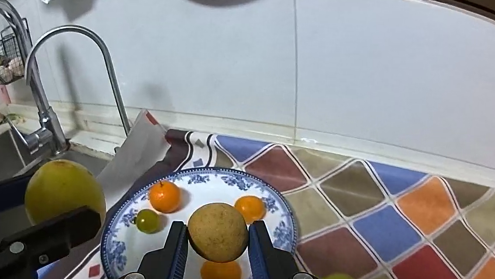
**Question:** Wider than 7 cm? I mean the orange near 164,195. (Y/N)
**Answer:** N

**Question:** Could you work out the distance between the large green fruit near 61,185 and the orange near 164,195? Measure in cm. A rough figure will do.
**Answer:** about 20 cm

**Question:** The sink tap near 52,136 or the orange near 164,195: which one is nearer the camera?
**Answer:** the orange

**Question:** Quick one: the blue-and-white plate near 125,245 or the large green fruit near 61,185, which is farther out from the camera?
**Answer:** the blue-and-white plate

